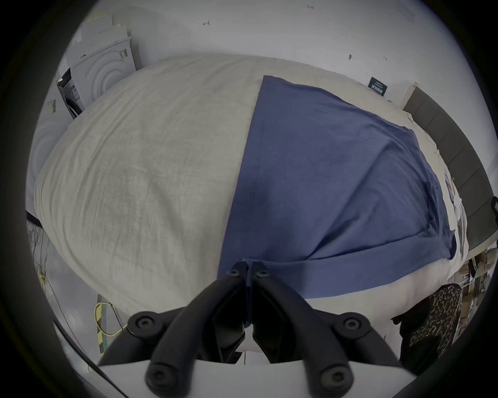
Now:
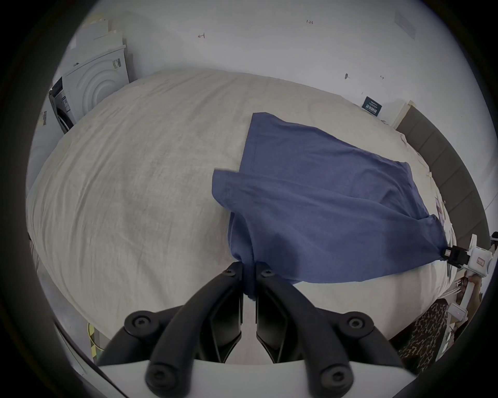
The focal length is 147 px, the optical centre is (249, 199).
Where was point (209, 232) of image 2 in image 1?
[227, 153]
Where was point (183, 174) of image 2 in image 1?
[202, 115]
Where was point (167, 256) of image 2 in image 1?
[182, 175]
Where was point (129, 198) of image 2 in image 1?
[147, 138]
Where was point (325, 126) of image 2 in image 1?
[331, 91]
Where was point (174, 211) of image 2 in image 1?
[192, 140]
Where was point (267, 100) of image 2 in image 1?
[275, 71]
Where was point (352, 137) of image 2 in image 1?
[358, 103]
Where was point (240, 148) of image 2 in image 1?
[253, 99]
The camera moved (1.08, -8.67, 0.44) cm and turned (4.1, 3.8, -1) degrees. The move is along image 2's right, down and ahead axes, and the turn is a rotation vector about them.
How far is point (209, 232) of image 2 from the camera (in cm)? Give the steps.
In image 1: (227, 153)
Lens distortion: small
Without the rotation = (227, 153) rotated by (-4.1, -3.8, 1) degrees = (218, 163)
Parallax in y = 163 - 232 = -69 px
Pixels from centre = 163 - 199 = -36 px
Depth = (focal length * move down - pixels from centre * move ahead) / parallax = (147 * (-8.67) - (-36) * 0.44) / (-69) = (-1274.49 - (-15.84)) / (-69) = -1258.65 / (-69) = 18.2 cm
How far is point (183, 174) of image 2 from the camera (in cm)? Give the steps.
In image 1: (202, 115)
Lens distortion: too large to triangulate
Depth by eye: about 21.1 cm
